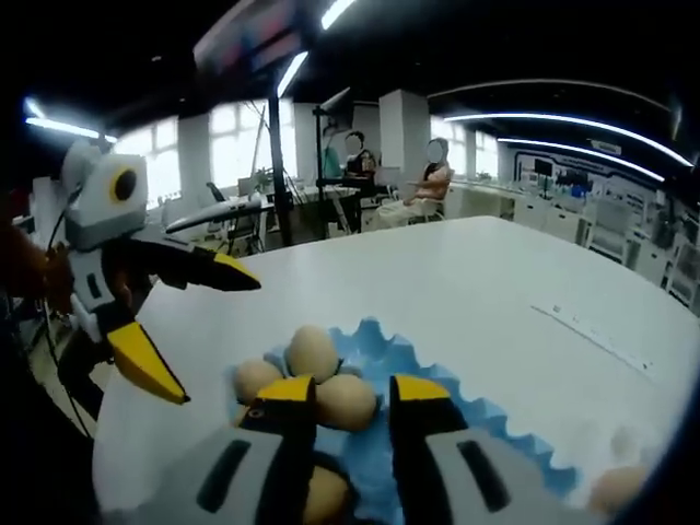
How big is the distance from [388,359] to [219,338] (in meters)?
0.197

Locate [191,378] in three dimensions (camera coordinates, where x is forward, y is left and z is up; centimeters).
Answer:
(17.0, 16.2, -10.9)

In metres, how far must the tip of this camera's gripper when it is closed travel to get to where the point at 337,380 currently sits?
0.023

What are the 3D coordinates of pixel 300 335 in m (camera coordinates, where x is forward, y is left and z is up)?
(0.167, 0.040, -0.049)

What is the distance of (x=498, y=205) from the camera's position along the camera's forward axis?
296.8 centimetres

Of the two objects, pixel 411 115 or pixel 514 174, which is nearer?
pixel 411 115

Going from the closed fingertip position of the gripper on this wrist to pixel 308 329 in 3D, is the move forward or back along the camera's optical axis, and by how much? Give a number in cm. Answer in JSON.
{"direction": "forward", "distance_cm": 4.4}

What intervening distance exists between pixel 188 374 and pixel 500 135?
730.0cm

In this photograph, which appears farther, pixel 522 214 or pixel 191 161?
pixel 191 161

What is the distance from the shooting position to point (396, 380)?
0.111m

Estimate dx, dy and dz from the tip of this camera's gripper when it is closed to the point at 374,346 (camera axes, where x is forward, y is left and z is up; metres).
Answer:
(0.070, -0.008, -0.013)

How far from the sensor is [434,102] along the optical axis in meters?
3.720

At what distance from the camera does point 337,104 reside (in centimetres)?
135.7

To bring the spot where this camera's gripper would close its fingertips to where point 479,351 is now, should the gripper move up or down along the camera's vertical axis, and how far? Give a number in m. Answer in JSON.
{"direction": "down", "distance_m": 0.028}

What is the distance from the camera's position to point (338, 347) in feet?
0.606

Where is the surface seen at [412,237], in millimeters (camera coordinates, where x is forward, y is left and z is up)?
(565, -151, 83)

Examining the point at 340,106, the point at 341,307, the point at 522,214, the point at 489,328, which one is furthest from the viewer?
the point at 522,214

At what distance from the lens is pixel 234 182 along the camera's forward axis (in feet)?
11.510

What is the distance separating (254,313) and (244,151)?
420.6 centimetres

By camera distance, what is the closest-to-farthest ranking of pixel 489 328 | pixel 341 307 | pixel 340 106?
pixel 489 328 < pixel 341 307 < pixel 340 106

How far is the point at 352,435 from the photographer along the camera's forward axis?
0.107m

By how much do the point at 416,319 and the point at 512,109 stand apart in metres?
5.334

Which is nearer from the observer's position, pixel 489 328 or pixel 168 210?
pixel 489 328

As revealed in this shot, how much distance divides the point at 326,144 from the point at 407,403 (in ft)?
5.898

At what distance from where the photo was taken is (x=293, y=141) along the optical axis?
12.269 ft

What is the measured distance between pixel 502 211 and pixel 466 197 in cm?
103.6

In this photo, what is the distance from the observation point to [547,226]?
1648 mm
